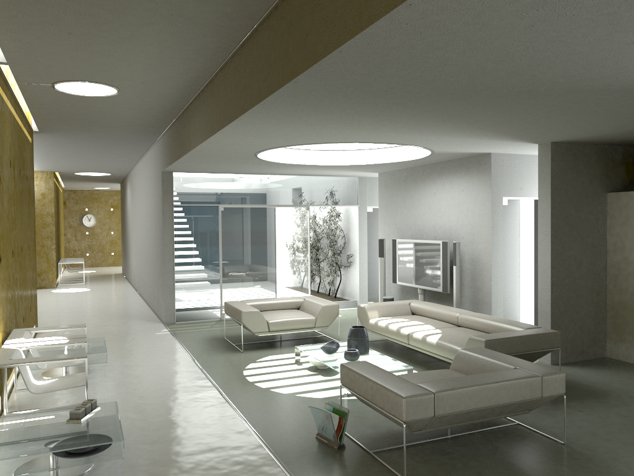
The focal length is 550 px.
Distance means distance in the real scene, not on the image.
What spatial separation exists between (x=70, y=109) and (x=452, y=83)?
18.1ft

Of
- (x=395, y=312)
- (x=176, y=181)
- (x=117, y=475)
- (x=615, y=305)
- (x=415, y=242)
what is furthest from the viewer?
(x=176, y=181)

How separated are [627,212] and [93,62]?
20.6 ft

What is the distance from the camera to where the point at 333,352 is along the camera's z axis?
6462 mm

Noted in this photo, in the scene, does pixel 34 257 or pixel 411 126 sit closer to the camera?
pixel 411 126

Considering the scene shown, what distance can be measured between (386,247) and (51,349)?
5.92m

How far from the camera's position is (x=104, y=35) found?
4465mm

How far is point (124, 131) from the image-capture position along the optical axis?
29.5 ft

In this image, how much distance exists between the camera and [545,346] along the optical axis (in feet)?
18.9

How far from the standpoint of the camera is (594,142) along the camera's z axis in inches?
263

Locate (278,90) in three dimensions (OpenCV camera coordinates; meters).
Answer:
(-0.28, -1.05, 3.91)

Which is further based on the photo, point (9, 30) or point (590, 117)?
point (590, 117)

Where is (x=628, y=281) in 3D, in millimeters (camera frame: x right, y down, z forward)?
(3825, 536, 6737)

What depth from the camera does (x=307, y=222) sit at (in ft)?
35.3

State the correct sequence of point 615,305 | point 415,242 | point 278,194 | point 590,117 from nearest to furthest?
point 590,117 < point 615,305 < point 415,242 < point 278,194

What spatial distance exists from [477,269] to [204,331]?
14.5ft

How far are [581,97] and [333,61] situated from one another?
2.20 m

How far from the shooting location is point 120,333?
8913 mm

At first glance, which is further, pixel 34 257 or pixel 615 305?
pixel 34 257

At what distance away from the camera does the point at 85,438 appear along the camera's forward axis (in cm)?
375

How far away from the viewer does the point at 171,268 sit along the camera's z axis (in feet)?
32.1

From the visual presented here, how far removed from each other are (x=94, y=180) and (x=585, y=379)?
16.6m

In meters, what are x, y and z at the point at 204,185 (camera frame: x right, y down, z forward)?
(-2.05, -0.96, 10.00)
